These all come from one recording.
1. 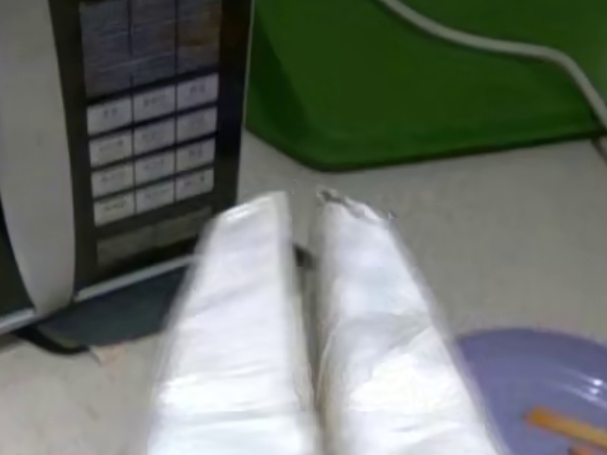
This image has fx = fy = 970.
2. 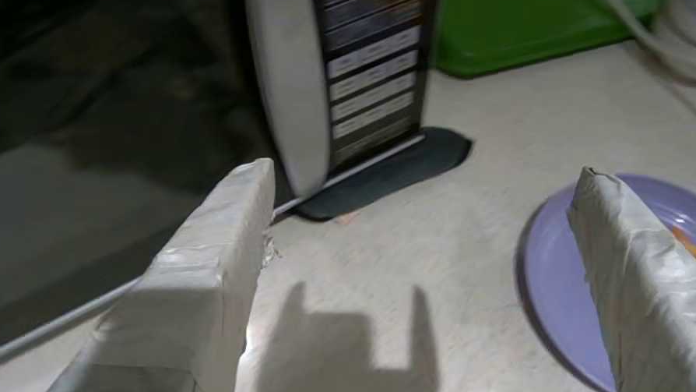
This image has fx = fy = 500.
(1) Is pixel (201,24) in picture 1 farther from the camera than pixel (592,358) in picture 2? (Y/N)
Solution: Y.
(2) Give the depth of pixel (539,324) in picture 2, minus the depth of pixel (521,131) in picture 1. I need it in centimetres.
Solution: -30
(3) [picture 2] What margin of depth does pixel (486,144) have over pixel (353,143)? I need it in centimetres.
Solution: 8
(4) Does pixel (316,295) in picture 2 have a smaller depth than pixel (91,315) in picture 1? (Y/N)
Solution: Y.
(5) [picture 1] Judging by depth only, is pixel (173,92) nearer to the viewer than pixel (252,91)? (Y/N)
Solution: Y.
